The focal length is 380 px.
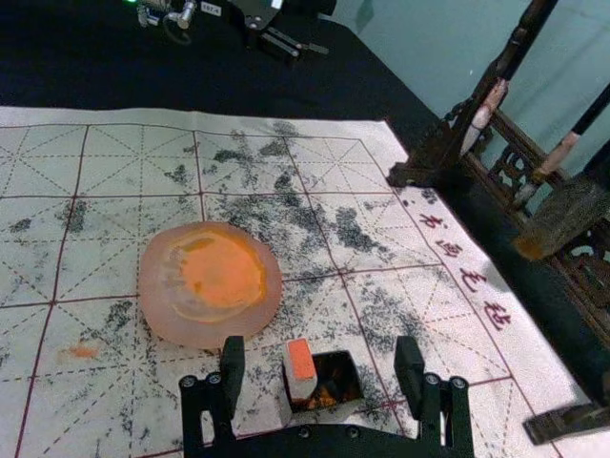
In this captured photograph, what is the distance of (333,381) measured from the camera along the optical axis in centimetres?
19.4

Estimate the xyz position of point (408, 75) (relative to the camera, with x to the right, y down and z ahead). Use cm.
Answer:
(17.3, -25.1, 61.1)

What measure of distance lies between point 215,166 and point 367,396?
9.53 inches

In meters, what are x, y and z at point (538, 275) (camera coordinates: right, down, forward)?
(0.215, 0.042, 0.341)

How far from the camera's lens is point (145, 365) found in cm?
21.8

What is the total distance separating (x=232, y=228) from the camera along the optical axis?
29.0cm

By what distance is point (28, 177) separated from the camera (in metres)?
0.303

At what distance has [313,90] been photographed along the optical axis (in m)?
0.528

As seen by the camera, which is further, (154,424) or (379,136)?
(379,136)

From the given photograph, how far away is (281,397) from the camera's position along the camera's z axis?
0.684 ft

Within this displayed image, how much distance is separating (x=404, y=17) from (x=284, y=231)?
49.2 centimetres

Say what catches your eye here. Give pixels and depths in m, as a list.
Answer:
- orange-ended block (302, 367): 0.157 m

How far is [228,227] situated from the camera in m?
0.289

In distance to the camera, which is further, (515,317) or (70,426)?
(515,317)

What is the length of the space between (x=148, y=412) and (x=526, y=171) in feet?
1.027

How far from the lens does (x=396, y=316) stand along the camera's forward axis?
279 mm

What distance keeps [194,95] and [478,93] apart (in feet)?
1.020

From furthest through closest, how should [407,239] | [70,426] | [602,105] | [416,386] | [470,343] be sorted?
[407,239], [470,343], [602,105], [70,426], [416,386]
